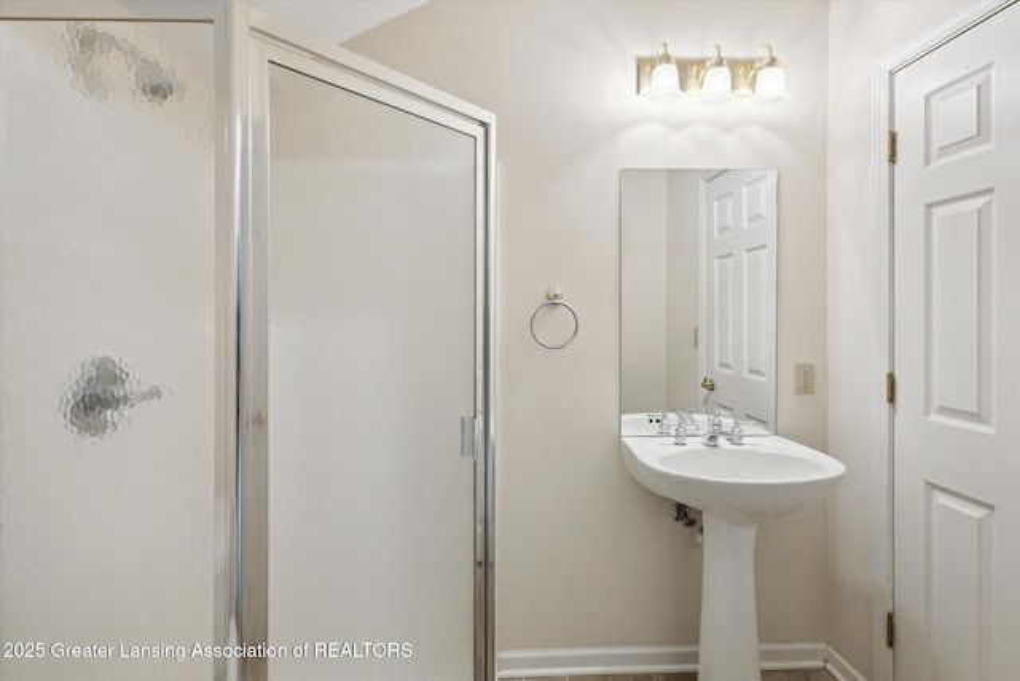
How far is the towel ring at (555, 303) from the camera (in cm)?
203.7
